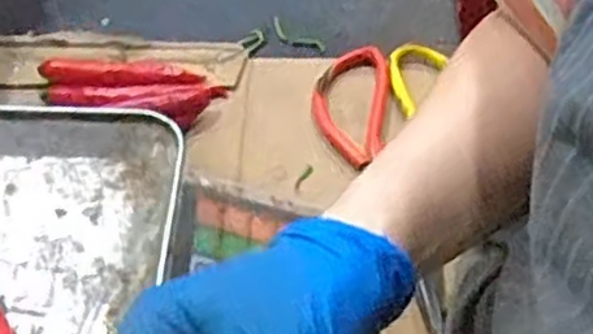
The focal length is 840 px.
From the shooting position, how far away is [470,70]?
407 millimetres

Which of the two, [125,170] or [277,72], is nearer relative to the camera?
[125,170]

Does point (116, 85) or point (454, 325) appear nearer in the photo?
point (454, 325)

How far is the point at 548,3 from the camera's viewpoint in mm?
364

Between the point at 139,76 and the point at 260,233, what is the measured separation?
0.173 metres

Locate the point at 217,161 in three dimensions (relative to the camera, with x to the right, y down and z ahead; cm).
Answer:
(-5.2, -0.4, 56.8)

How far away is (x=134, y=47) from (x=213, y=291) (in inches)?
14.54

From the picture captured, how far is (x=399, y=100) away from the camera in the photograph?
1.954 feet

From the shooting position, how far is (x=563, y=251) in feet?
0.958

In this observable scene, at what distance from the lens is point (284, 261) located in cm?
29.9

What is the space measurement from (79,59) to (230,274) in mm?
358

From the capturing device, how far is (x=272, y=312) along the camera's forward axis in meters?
0.283

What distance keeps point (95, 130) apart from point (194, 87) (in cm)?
15.6

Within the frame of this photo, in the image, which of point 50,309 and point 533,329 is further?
point 50,309

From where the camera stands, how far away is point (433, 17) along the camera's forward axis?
2.189ft

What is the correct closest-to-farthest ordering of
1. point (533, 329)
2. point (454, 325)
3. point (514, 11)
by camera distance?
1. point (533, 329)
2. point (514, 11)
3. point (454, 325)

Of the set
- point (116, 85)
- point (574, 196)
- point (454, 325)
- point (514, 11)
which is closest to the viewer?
point (574, 196)

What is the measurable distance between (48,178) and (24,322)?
0.084 meters

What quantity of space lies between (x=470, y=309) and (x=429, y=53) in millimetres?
234

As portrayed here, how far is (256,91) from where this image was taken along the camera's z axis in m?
0.605

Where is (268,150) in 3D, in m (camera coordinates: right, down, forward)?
(-0.019, -0.012, 0.575)

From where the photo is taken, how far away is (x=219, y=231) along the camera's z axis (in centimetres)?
47.8

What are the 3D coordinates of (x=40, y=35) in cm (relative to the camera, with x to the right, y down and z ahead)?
(-18.9, -9.8, 63.8)
